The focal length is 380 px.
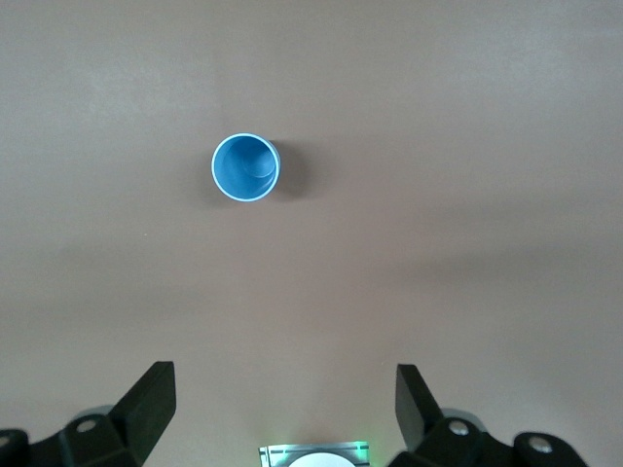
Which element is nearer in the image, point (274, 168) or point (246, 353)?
point (274, 168)

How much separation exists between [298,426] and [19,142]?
626mm

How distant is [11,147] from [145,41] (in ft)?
0.83

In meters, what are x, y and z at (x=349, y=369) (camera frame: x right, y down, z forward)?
(0.060, 0.223, 0.625)

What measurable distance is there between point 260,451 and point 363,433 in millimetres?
189

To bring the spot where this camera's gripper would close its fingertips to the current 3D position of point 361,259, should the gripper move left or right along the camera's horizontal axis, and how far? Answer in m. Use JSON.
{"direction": "right", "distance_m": 0.083}

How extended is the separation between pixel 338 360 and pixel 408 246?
0.22m

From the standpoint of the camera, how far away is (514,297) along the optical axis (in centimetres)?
58.4

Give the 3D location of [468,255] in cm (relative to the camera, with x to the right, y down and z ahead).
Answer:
(23.4, 3.1, 56.8)

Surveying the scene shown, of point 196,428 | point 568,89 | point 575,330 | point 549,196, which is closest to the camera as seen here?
point 568,89

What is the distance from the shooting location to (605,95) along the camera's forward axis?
0.50 metres

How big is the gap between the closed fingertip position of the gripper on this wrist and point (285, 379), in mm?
505

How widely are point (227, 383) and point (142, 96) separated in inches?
18.46

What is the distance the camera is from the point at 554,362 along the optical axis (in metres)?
0.61

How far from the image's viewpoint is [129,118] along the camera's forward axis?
525 mm

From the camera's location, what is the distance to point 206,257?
57.8cm

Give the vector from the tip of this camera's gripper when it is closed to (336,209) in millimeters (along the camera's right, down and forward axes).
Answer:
(43, -97, 390)

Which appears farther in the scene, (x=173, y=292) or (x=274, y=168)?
(x=173, y=292)

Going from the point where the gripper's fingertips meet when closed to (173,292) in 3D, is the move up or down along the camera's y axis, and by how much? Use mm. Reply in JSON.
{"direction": "down", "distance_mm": 31}

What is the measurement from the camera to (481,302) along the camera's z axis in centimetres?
58.8

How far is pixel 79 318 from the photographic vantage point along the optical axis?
610 mm

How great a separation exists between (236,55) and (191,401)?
0.56 meters

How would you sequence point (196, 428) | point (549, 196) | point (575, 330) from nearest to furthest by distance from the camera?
point (549, 196) → point (575, 330) → point (196, 428)

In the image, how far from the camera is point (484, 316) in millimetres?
594

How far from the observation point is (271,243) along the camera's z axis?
1.869 feet

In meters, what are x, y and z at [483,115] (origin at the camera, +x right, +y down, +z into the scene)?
(0.233, -0.165, 0.514)

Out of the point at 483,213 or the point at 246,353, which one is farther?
the point at 246,353
